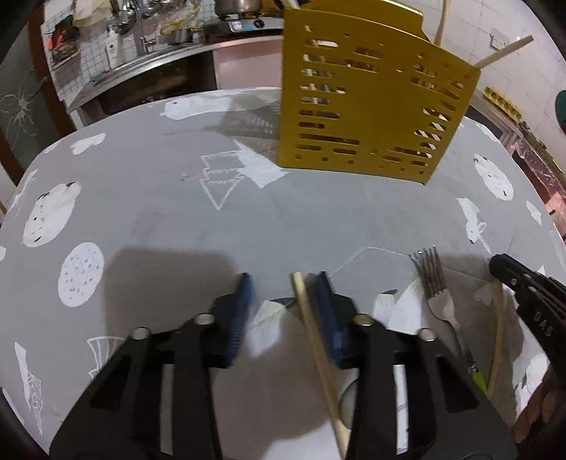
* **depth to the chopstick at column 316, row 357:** 10 cm
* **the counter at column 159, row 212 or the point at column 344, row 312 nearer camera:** The point at column 344, row 312
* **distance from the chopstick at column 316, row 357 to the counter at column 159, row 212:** 15 cm
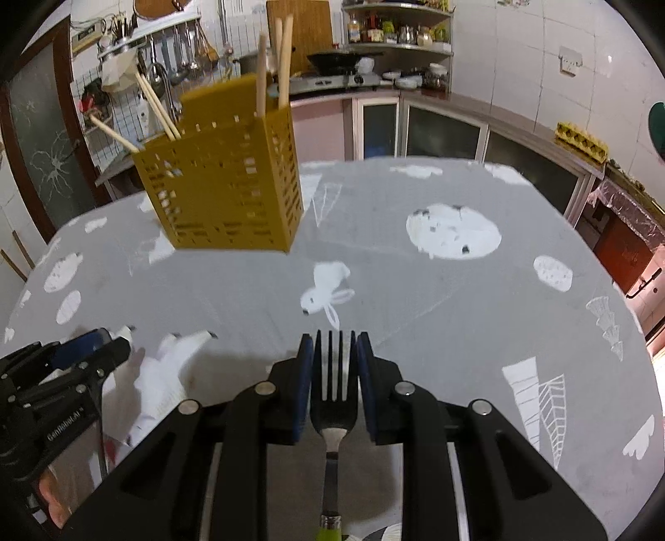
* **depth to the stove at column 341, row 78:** 100 cm
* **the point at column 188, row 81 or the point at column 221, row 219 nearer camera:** The point at column 221, row 219
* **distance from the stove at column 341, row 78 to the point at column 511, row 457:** 139 cm
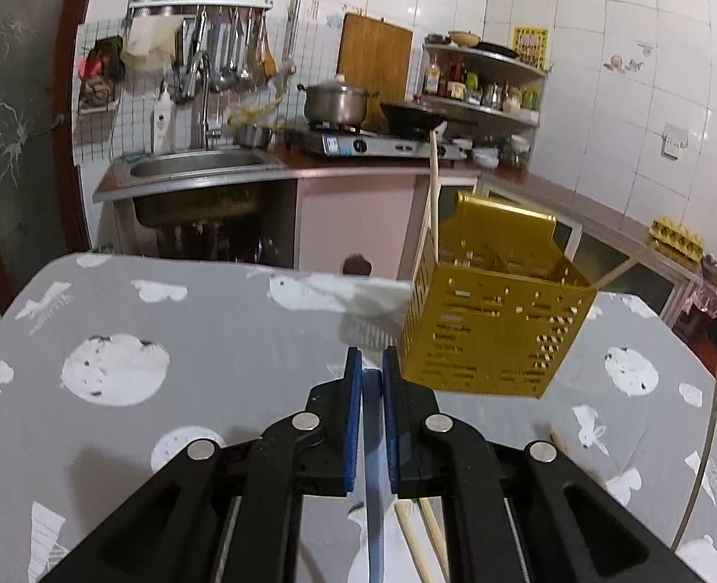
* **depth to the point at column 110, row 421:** 21 cm
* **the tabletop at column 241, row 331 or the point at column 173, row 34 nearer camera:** The tabletop at column 241, row 331
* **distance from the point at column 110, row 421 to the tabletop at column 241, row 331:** 16 cm
